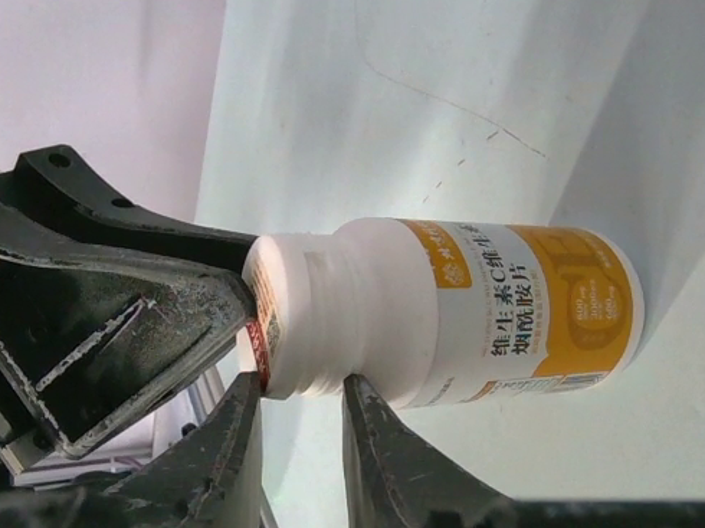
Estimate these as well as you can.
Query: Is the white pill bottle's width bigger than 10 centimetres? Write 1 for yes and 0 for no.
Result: 0
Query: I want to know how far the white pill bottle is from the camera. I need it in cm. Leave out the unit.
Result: 14.9
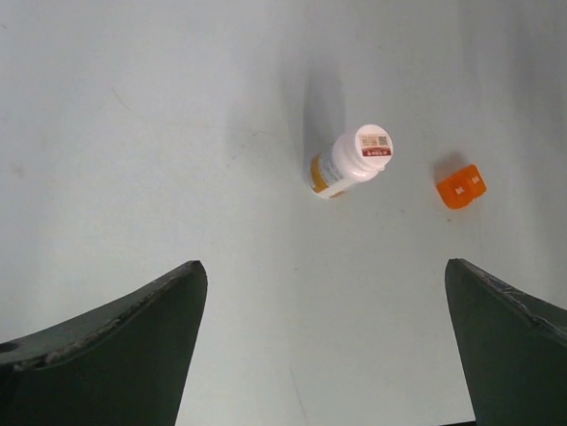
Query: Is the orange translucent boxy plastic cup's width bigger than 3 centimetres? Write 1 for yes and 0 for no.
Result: 1
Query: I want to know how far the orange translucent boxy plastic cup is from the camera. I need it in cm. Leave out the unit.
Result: 50.8
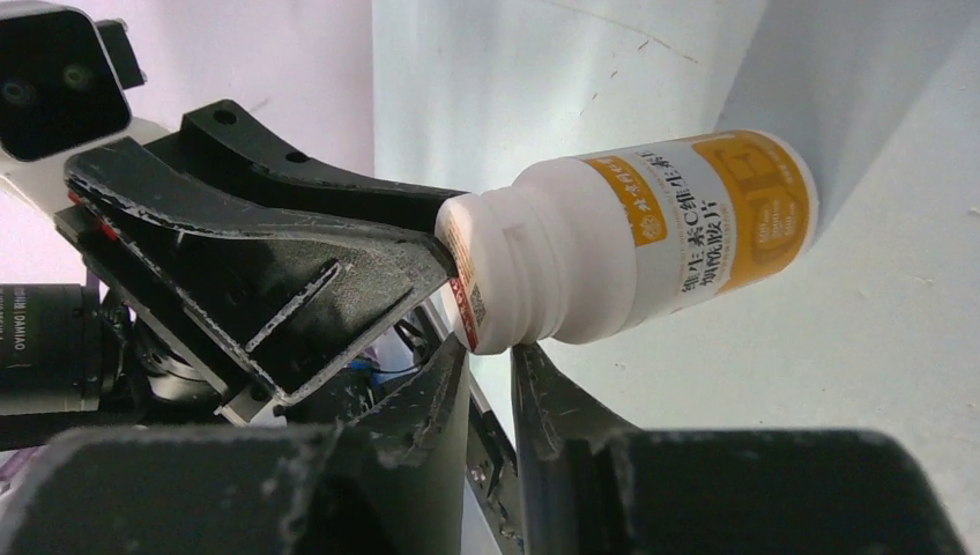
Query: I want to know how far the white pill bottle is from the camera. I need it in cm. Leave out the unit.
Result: 11.4
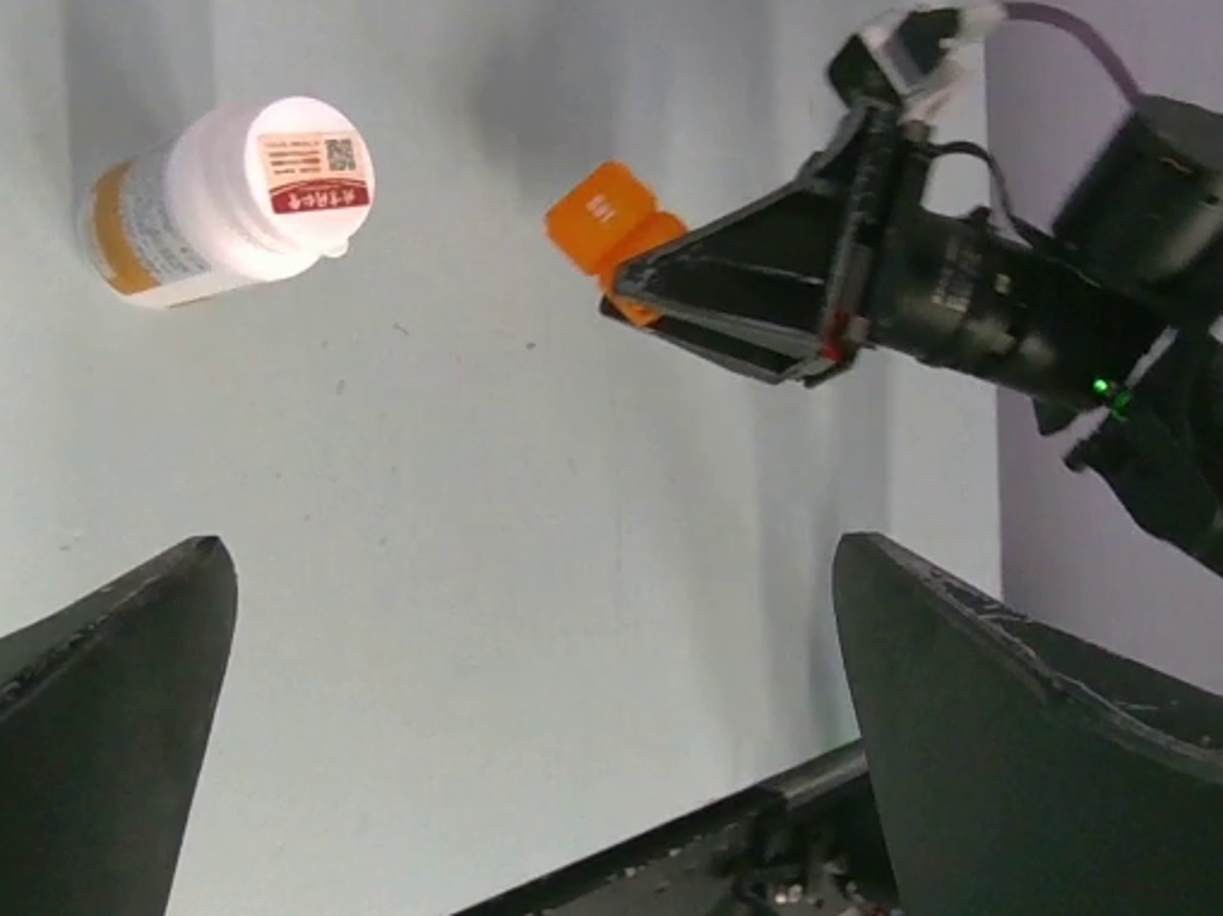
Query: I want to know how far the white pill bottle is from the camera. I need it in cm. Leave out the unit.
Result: 27.1
